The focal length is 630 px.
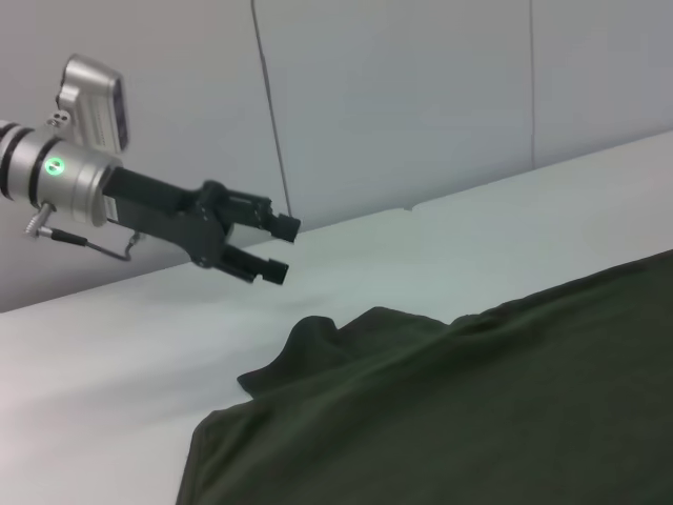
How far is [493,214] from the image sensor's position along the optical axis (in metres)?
0.79

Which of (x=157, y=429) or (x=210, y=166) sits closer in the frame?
(x=157, y=429)

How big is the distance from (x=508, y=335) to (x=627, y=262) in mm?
190

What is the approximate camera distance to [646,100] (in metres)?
0.99

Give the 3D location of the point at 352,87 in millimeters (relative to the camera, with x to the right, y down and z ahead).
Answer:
(12, -212, 810)

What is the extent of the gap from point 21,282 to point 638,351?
0.65 meters

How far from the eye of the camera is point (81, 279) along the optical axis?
0.77 meters

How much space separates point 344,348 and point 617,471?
0.758 feet

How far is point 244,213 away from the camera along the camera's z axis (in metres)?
0.47

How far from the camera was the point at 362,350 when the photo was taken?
0.51 m

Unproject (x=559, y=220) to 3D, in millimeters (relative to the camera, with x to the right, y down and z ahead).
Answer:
(248, -39, 732)

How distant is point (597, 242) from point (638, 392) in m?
0.28

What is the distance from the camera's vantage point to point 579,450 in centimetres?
36.8

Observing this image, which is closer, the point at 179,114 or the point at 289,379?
the point at 289,379

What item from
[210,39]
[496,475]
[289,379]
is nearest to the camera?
[496,475]

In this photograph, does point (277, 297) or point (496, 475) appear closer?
point (496, 475)

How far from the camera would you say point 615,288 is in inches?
21.83

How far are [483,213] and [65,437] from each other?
0.53m

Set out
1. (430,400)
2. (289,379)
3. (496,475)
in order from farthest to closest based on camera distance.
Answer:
1. (289,379)
2. (430,400)
3. (496,475)

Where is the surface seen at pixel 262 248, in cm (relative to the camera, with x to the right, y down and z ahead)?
(-10.0, -0.7, 78.8)

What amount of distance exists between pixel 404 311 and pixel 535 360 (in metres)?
0.15

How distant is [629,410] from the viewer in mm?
393

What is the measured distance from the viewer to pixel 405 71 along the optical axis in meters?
0.83
